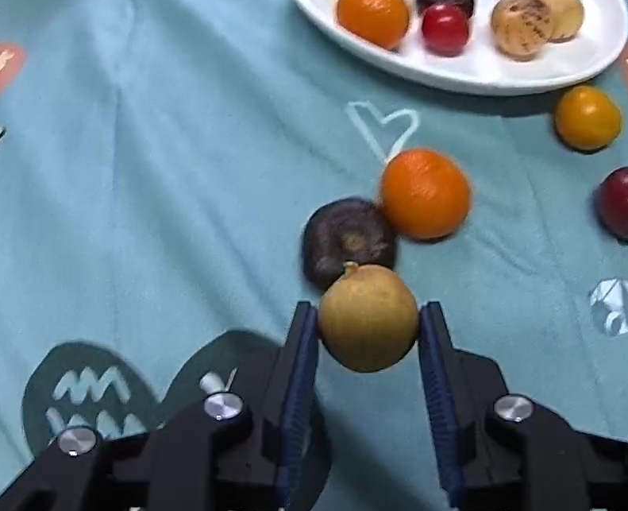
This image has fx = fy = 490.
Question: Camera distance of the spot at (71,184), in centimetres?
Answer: about 25.1 centimetres

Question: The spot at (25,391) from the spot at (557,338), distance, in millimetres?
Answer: about 258 millimetres

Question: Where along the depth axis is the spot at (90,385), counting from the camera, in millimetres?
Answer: about 208 millimetres

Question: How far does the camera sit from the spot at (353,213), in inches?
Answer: about 8.7 inches

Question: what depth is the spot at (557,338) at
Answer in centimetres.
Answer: about 21.3 centimetres

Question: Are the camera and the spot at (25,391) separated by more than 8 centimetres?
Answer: yes

